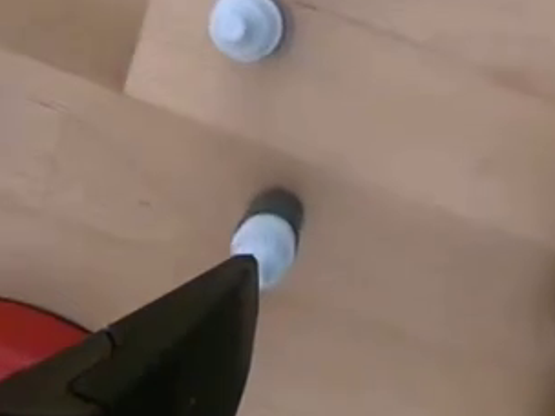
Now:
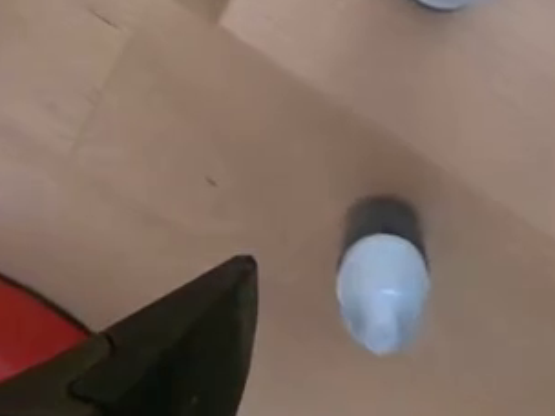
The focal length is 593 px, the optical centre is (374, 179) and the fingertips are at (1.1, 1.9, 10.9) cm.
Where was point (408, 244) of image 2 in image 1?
[278, 218]
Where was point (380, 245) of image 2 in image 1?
[258, 222]
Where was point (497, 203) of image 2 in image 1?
[351, 176]
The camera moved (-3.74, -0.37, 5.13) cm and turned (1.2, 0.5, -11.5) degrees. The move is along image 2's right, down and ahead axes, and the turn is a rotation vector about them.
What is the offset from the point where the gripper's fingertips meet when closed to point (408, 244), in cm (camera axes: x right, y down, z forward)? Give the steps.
In image 1: (278, 218)
Lens distortion: small
Without the rotation = (278, 218) rotated by (-1.2, -0.5, 11.5) degrees = (265, 210)
Shift in x = 265 - 408 = -143 px
Pixels from centre = 265 - 374 = -109 px
Depth = (focal length × move right - pixels from centre × move ahead) / shift = (593 × (-3.74) - (-109) × 5.13) / (-143) = (-2217.82 - (-559.17)) / (-143) = -1658.65 / (-143) = 11.6 cm
Right of the camera = (x - centre x) × depth / focal length = (408 - 374) × 11.6 / 593 = 0.7 cm
Down from the camera = (y - centre y) × depth / focal length = (244 - 179) × 11.6 / 593 = 1.3 cm
From the fingertips = (right, down, depth) - fingertips = (0.7, 1.3, 11.6) - (1.1, 1.9, 10.9) = (-0.4, -0.6, 0.7) cm
Between the fingers? maybe
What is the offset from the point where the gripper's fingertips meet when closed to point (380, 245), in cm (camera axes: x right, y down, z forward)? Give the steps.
In image 1: (258, 222)
Lens distortion: small
Without the rotation = (258, 222) rotated by (-1.2, -0.5, 11.5) degrees = (245, 210)
Shift in x = 245 - 380 = -135 px
Pixels from centre = 245 - 374 = -129 px
Depth = (focal length × move right - pixels from centre × move ahead) / shift = (593 × (-3.74) - (-129) × 5.13) / (-135) = (-2217.82 - (-661.77)) / (-135) = -1556.05 / (-135) = 11.5 cm
Right of the camera = (x - centre x) × depth / focal length = (380 - 374) × 11.5 / 593 = 0.1 cm
Down from the camera = (y - centre y) × depth / focal length = (245 - 179) × 11.5 / 593 = 1.3 cm
From the fingertips = (right, down, depth) - fingertips = (0.1, 1.3, 11.5) - (1.1, 1.9, 10.9) = (-1.0, -0.6, 0.6) cm
Between the fingers? maybe
